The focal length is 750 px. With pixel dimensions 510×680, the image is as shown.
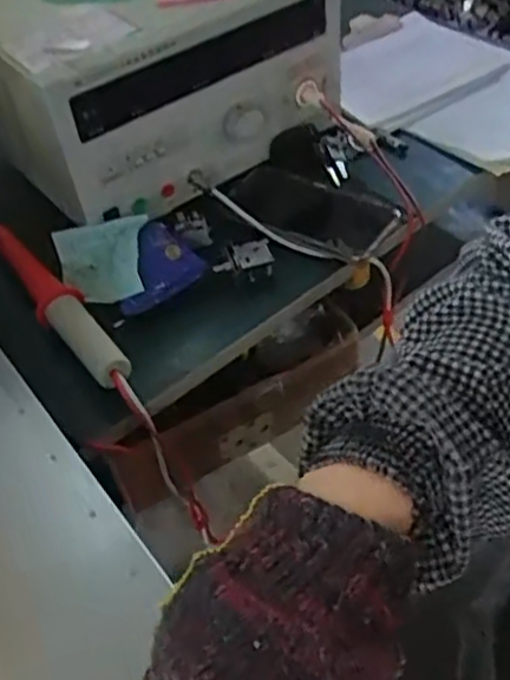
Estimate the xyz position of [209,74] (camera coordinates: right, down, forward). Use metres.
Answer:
(-0.041, -0.240, 0.674)

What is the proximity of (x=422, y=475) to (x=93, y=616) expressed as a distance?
1.699ft

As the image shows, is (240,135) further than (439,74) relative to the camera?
No

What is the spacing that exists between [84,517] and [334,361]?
28.1cm

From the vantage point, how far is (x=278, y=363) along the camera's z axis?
0.714 m

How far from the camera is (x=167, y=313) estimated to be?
663 mm

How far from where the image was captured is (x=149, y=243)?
2.230ft

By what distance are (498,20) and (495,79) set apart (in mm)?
1296

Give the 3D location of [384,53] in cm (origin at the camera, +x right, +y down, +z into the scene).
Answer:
(15.4, -34.0, 88.0)

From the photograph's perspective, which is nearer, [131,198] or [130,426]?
[130,426]

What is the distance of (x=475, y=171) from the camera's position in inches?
30.41

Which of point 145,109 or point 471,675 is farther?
point 145,109

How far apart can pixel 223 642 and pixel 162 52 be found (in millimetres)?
518

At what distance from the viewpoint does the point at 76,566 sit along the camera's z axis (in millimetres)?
707

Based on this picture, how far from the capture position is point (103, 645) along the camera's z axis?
72.7 cm

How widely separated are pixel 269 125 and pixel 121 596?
1.619 ft

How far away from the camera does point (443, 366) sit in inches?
13.40

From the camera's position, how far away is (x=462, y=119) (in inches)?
33.06

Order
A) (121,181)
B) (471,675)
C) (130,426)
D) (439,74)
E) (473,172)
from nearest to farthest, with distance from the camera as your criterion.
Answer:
(471,675) < (130,426) < (121,181) < (473,172) < (439,74)

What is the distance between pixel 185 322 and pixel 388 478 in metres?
0.383

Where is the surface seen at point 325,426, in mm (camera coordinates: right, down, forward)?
(32, 40, 346)

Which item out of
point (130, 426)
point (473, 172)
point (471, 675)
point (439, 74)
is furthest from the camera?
point (439, 74)

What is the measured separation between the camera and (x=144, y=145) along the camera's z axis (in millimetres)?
683
